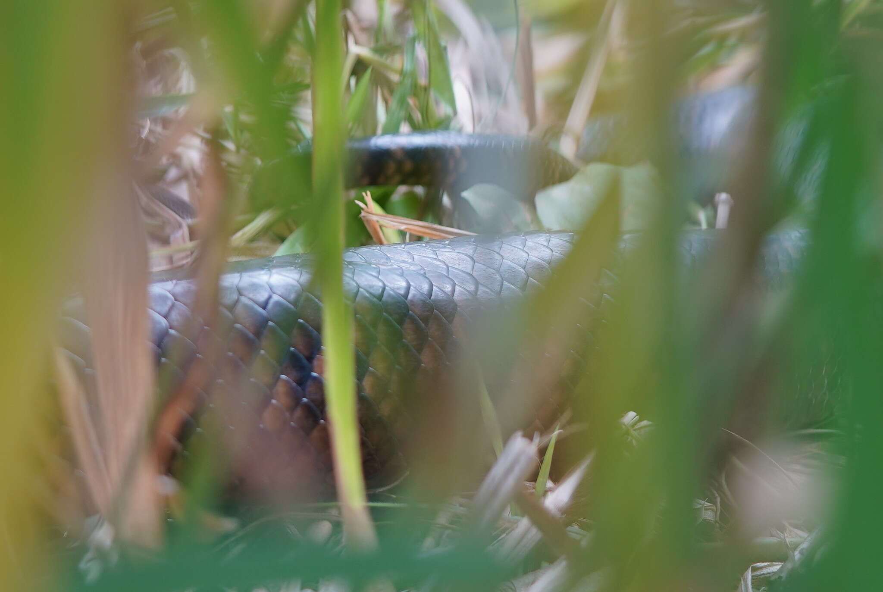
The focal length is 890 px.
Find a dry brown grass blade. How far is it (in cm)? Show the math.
Position in the image: (122, 369)
Edges: (114, 184), (130, 539)
Span in pixels = sqrt((130 - 114)**2 + (539 - 184)**2) = 355 px
Physical span ~ 6.7 cm
Distance from the camera = focal length * physical span / span in pixels = 890 * 6.7 / 355 = 16.8 cm
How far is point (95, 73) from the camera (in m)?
0.135
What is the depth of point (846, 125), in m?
0.138
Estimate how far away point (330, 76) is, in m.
0.171
